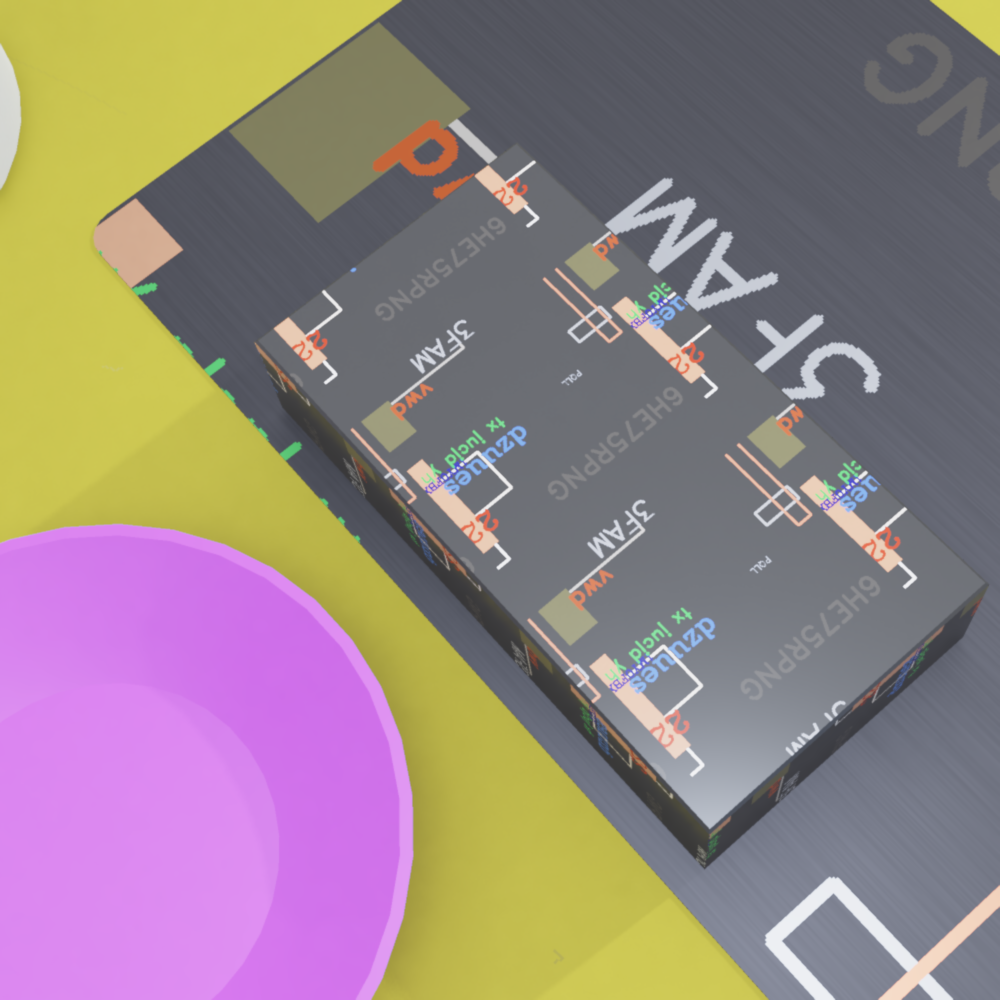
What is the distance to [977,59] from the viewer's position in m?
0.506

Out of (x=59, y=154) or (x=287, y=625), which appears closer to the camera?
(x=287, y=625)

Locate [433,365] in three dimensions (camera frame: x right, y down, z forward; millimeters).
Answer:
(-16, -33, 436)

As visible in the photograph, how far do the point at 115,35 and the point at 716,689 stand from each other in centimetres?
28.3

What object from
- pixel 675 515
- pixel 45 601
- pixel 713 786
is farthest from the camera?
pixel 45 601

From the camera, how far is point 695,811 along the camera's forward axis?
0.387 metres

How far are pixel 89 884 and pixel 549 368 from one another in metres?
0.168

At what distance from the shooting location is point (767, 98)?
0.506m

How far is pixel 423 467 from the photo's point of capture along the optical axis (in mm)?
425

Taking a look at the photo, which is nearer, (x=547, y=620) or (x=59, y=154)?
(x=547, y=620)

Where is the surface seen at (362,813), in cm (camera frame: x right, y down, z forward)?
(-3.2, 7.4, 41.4)

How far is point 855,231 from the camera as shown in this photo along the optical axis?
48.6 centimetres

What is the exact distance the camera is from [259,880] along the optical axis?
1.390 ft

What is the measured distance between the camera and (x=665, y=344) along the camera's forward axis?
43.3cm

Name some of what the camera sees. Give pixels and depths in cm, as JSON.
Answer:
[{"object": "box", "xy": [620, 498], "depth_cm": 41.8}]

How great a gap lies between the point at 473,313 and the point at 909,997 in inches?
7.62

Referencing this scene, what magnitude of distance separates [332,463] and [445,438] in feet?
0.175

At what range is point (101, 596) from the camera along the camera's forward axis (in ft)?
1.457
